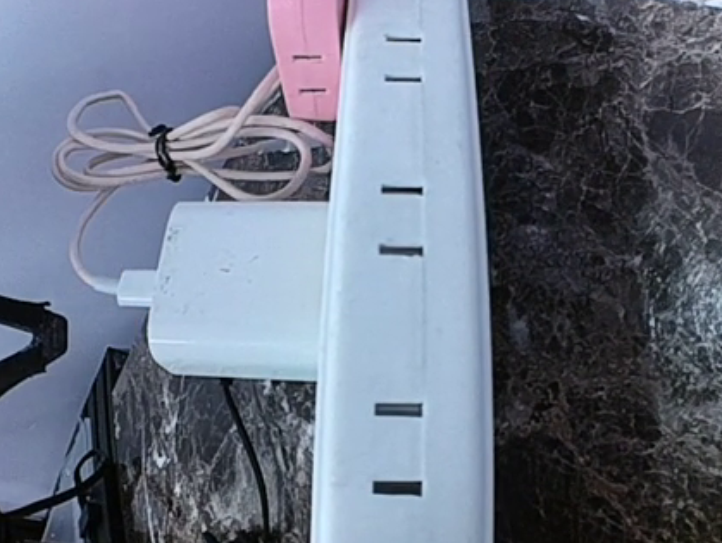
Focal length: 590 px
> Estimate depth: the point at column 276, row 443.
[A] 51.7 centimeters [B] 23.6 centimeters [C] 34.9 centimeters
B
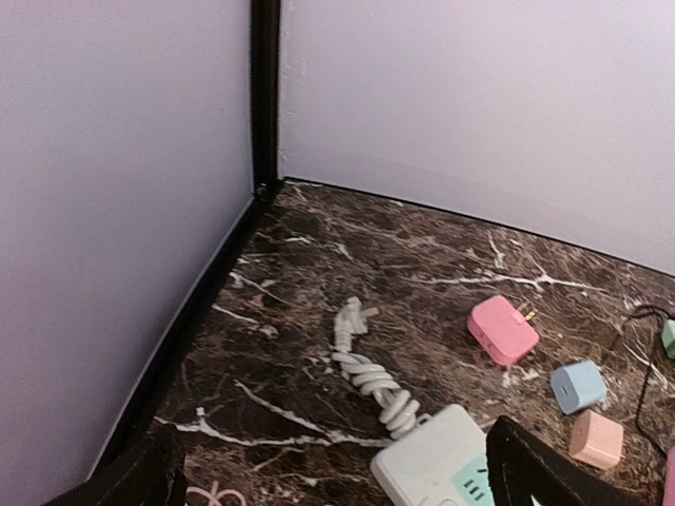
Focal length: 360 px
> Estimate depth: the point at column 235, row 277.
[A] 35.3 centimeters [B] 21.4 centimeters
A
